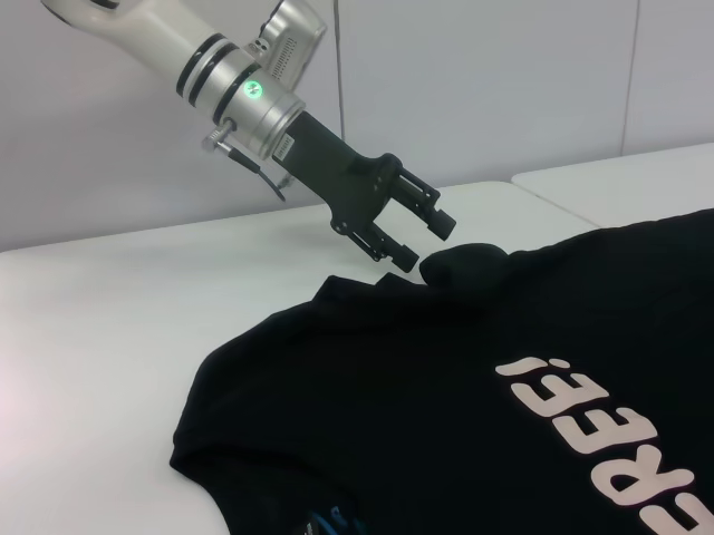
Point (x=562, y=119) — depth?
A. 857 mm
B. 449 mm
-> A
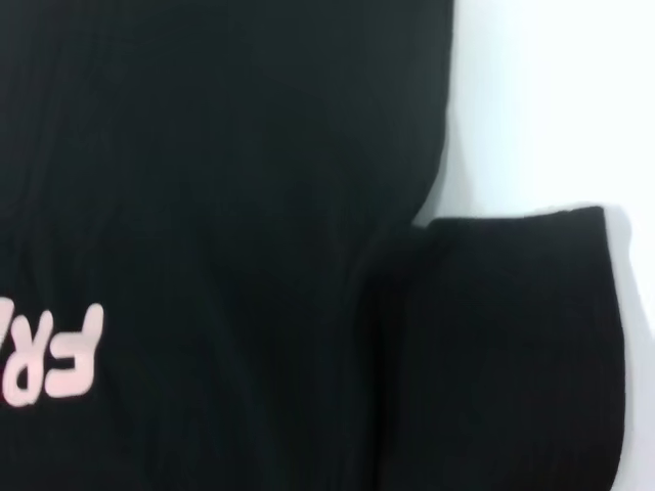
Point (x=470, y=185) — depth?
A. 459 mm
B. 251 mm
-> B
